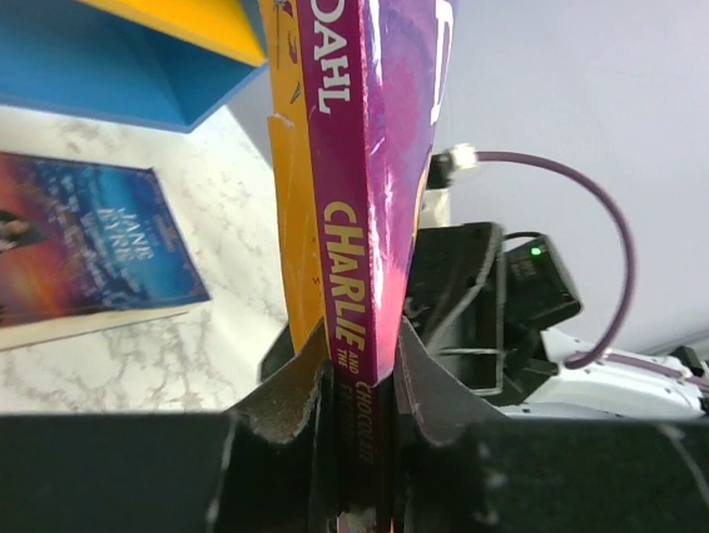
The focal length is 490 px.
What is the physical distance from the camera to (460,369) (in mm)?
281

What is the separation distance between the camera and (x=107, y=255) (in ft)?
1.311

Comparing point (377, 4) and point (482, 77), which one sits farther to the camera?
point (482, 77)

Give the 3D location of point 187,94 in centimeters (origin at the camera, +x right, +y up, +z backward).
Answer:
(-19.7, 20.2, -58.0)

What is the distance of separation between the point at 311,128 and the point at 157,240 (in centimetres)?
40.7

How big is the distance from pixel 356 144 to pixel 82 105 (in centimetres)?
48.9

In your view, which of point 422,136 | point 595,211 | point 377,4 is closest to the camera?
point 377,4

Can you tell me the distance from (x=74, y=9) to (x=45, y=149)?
0.191 meters

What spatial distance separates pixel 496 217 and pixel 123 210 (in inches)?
20.12

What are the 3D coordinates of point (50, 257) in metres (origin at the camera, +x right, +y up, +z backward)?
(-0.220, 0.006, -0.360)

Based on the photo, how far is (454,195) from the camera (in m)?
0.730

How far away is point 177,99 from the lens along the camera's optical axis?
58.7cm

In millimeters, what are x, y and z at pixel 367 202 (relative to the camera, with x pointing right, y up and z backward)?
(2, 11, -82)

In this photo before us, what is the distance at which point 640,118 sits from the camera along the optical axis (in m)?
0.621

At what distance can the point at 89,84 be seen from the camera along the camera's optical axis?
49.2 cm

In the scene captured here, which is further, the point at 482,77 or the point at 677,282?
the point at 677,282

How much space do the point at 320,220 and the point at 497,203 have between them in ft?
2.219

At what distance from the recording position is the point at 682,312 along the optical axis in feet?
2.385

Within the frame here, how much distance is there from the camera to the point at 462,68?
648mm

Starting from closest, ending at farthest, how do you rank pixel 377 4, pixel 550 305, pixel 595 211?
pixel 377 4
pixel 550 305
pixel 595 211

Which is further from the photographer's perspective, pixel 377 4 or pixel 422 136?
pixel 422 136

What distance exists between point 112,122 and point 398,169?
0.507 metres

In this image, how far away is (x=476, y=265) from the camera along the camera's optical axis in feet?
0.924
